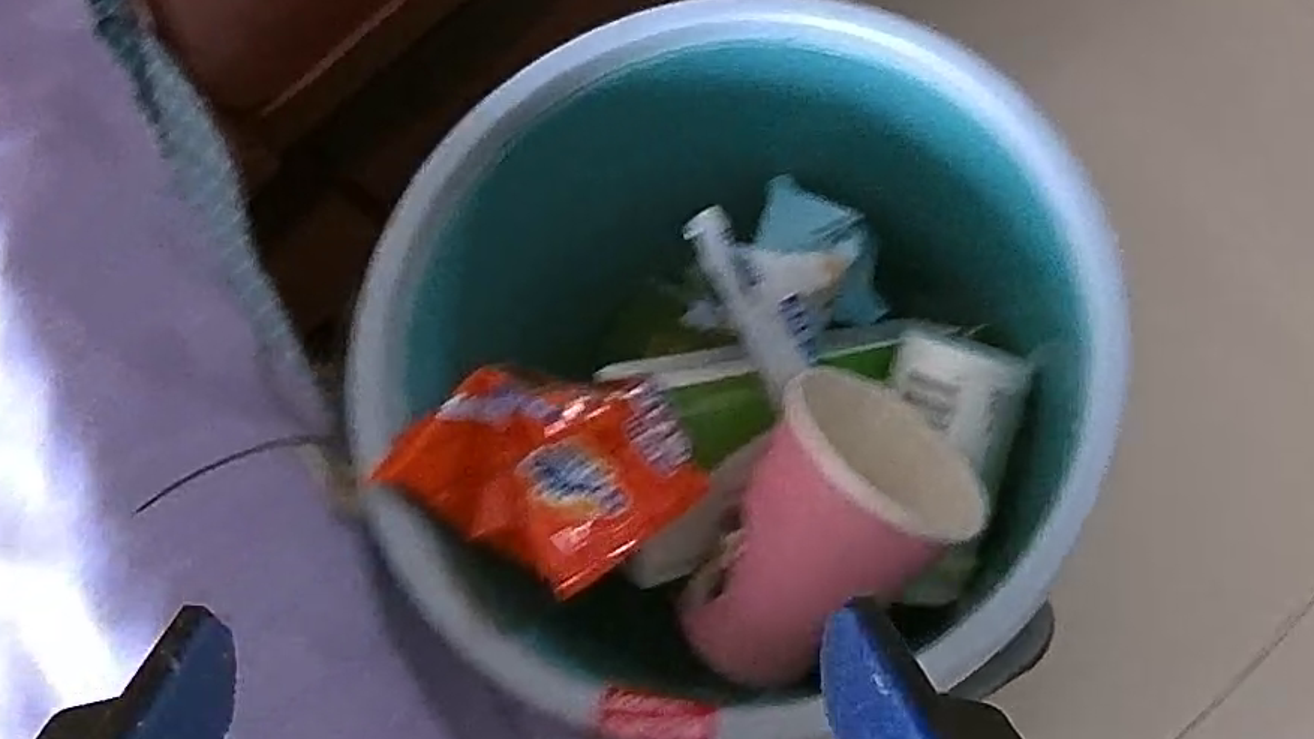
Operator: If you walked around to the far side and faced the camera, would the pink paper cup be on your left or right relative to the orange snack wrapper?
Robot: Left
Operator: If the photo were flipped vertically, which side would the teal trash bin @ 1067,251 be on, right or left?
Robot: Right
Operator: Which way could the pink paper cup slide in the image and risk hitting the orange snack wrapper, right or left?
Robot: Left
